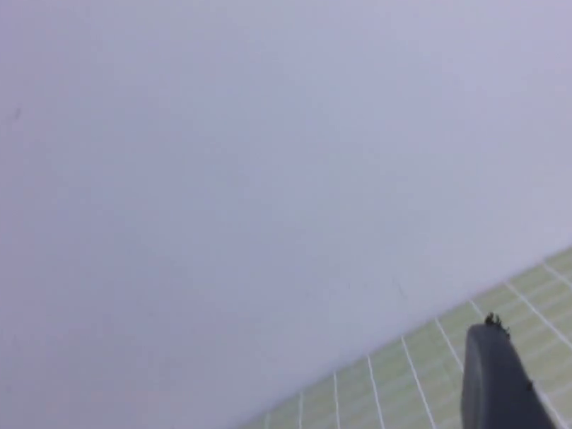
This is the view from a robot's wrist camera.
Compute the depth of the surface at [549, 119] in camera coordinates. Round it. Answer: approx. 65 centimeters
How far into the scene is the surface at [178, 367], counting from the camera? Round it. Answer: approx. 68 centimeters
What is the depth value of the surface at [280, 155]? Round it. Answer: approx. 62 centimeters
